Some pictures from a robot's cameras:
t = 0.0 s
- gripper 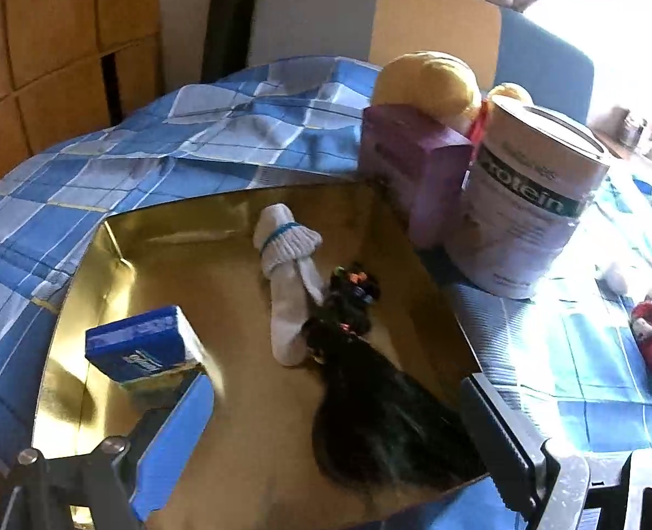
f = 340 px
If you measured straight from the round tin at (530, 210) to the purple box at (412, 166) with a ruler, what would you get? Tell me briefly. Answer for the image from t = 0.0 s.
Around 10.6 cm.
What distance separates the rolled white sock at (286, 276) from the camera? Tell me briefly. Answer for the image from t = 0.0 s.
25.3 cm from the camera.
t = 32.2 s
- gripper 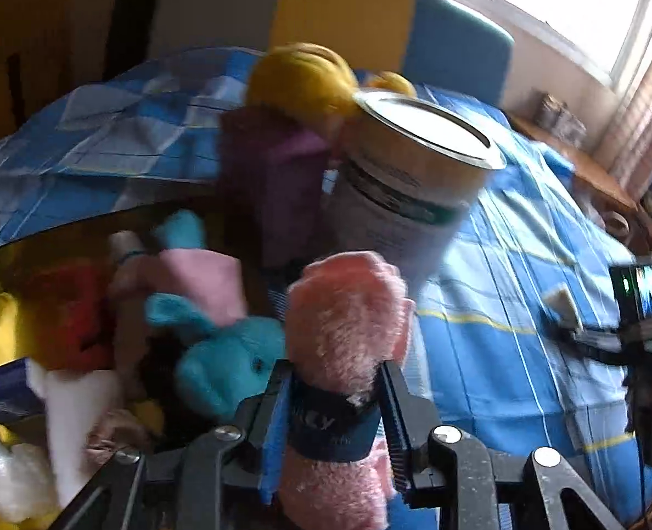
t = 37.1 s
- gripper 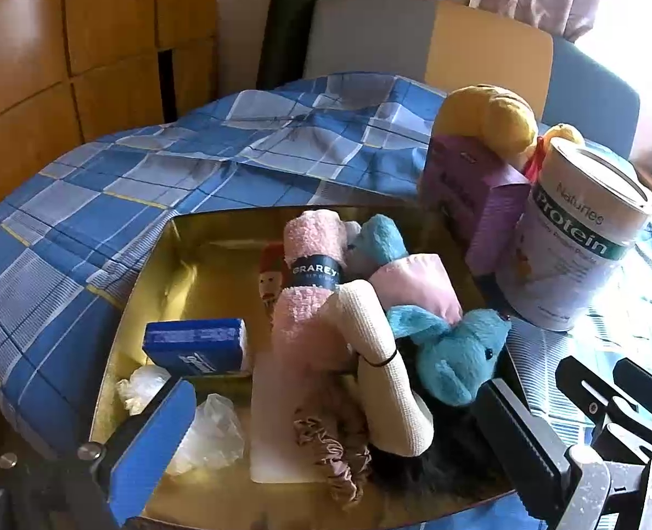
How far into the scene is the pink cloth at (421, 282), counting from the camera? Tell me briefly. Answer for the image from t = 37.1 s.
I'd say 21.9 cm.
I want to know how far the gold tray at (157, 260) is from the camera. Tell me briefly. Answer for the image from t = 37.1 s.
Approximately 28.8 cm.
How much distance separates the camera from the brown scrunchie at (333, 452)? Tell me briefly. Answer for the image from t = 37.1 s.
Roughly 17.2 cm from the viewpoint.
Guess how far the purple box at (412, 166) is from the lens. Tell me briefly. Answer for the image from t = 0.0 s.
Depth: 26.8 cm.
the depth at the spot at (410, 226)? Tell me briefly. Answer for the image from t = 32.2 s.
24.2 cm or so.
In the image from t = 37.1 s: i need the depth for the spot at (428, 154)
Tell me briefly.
About 33.2 cm.
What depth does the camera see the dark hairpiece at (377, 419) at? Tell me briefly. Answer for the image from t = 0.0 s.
It's about 17.0 cm away.
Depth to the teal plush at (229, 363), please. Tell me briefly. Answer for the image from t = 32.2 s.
Estimated at 16.7 cm.
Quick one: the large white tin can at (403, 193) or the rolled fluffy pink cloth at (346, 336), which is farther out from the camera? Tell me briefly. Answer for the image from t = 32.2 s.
Looks like the large white tin can.
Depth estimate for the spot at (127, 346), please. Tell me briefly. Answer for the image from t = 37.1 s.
The spot at (127, 346) sits about 21.8 cm away.
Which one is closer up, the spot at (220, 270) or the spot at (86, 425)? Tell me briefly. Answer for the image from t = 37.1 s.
Closer: the spot at (86, 425)
